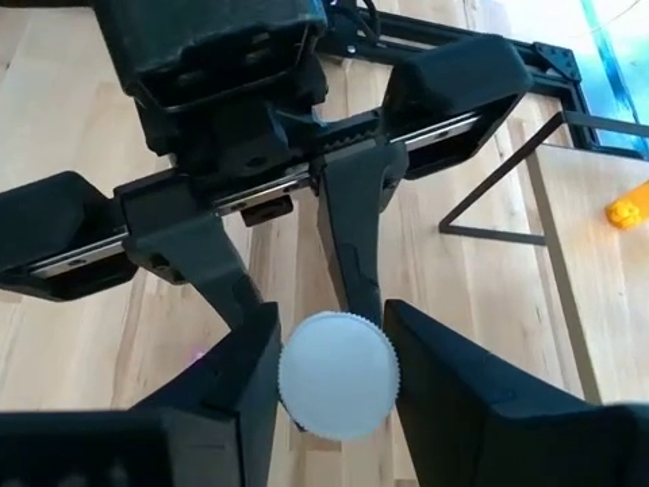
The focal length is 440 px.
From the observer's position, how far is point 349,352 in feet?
0.302

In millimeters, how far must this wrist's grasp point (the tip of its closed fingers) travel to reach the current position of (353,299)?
39

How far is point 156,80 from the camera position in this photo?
9.9cm

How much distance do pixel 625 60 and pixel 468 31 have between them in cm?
222.6

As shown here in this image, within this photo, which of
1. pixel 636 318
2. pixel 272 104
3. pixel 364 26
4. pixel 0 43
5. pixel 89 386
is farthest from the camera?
pixel 364 26

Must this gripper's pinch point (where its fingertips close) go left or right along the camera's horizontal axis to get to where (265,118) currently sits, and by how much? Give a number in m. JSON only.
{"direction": "left", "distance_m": 0.022}

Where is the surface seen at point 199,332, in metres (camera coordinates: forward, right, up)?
(0.363, -0.106, -0.075)

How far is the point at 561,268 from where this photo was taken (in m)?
0.307

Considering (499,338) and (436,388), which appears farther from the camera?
(499,338)

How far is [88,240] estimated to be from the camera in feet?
0.443

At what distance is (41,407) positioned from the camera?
308 mm

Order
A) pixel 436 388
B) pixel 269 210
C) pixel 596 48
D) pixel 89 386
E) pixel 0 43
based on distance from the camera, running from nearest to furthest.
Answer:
pixel 436 388 < pixel 269 210 < pixel 89 386 < pixel 0 43 < pixel 596 48

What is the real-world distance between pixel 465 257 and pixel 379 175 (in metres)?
0.344

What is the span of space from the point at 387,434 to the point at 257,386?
335 millimetres

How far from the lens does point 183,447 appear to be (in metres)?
0.038

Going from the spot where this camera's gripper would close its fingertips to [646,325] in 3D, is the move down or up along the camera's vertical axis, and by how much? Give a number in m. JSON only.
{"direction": "down", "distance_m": 0.035}

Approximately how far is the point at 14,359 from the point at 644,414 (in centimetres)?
39.1

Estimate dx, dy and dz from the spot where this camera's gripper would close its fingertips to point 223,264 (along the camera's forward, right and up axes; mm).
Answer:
(35, -37, 12)

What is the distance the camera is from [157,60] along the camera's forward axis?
0.309ft

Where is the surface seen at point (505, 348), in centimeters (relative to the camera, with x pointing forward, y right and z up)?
(43.6, 17.4, -10.2)

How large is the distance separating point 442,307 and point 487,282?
6.3cm

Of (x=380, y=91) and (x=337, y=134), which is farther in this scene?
(x=380, y=91)

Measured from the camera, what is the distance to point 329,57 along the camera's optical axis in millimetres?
545

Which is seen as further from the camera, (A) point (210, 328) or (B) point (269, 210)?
(A) point (210, 328)

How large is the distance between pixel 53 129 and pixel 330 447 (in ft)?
1.273

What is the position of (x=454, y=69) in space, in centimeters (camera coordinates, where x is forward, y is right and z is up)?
(14.8, 4.3, 5.8)

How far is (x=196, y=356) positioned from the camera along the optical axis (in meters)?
0.355
